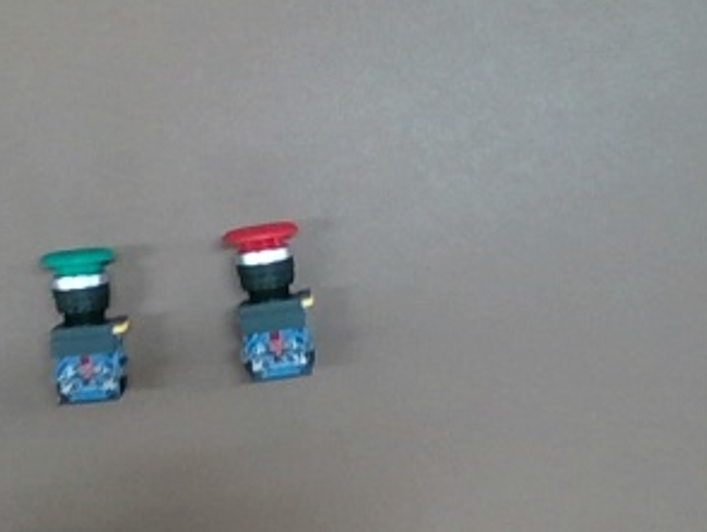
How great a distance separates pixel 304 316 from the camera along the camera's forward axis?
18.51 inches

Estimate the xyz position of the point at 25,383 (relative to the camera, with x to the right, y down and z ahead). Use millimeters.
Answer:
(-180, 64, 492)

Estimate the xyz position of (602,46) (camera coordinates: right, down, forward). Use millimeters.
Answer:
(125, -110, 497)

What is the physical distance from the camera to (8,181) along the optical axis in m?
0.49

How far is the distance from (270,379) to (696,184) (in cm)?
24.1

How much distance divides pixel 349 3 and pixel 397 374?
0.634 ft

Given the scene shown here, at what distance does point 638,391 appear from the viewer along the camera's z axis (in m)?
0.51

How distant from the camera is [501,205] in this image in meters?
0.50

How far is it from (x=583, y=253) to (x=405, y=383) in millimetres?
115

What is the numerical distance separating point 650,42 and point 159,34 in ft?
0.82

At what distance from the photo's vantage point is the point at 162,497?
1.632 feet

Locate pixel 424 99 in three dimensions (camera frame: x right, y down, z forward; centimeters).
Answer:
(3.5, -8.4, 49.5)

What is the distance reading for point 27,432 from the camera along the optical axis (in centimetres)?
49.3

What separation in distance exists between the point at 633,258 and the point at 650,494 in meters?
0.13

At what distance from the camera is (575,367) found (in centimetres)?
50.4

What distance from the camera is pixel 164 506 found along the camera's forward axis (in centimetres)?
49.8

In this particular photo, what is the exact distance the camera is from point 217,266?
19.46 inches

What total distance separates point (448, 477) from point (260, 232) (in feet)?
0.55
